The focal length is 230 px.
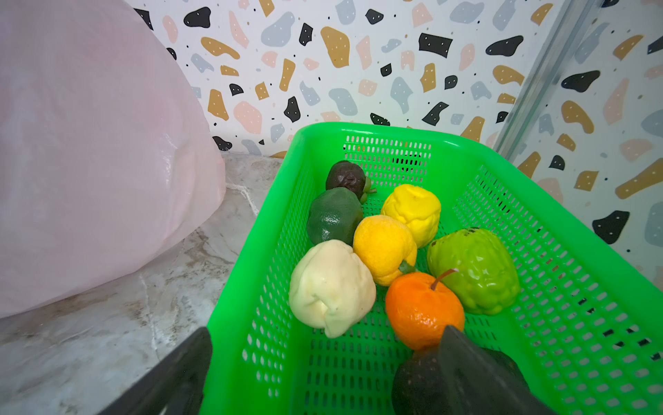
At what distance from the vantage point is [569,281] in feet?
0.599

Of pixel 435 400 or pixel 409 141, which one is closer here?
pixel 435 400

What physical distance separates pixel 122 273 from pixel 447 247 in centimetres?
30.9

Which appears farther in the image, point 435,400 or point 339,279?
point 339,279

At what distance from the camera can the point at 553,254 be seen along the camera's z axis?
7.79 inches

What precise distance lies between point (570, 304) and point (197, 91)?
582 mm

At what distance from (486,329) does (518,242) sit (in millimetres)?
88

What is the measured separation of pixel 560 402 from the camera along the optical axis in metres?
0.169

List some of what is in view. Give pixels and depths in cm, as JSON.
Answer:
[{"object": "green basket", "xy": [394, 130], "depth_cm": 34.5}]

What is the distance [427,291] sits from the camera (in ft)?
0.623

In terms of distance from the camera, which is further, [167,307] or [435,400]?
[167,307]

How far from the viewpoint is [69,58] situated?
138 mm

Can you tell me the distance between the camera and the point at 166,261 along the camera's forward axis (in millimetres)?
256

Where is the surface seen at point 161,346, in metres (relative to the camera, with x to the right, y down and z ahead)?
(-0.136, 0.108, 0.190)

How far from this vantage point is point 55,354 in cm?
18.0

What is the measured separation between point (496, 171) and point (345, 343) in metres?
0.254

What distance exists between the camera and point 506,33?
0.360 meters

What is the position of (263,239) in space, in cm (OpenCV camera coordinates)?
(-4.2, 2.2, 15.7)
